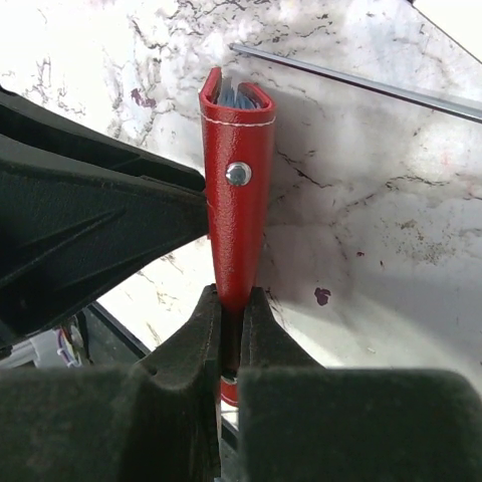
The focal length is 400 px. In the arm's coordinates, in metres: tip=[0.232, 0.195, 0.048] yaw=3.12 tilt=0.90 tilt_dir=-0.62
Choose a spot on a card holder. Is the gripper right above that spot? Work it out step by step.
Card holder: pixel (236, 215)
Where the gripper would land: (301, 265)
Gap right in the picture: about 0.021 m (measured parallel to the ground, though from here the point appears left of the landing spot)
Gap up in the picture: about 0.042 m
Picture right, in the arm's axes = (cos(yaw), sin(yaw)) = (cos(3.12), sin(3.12)) = (-1.000, 0.022)
Picture up, in the arm's axes = (-sin(yaw), cos(yaw)) = (-0.022, -1.000)
Move = gap right * picture right + gap up * picture up = 0.021 * (-1.000, 0.022) + 0.042 * (-0.022, -1.000) = (-0.022, -0.042) m
Goal = tip + move = (0.232, 0.195) + (-0.022, -0.042) = (0.210, 0.153) m
Length of the move = sqrt((-0.022)^2 + (-0.042)^2) = 0.047 m
Lined up (within 0.02 m)? 0.047 >= 0.02, so no
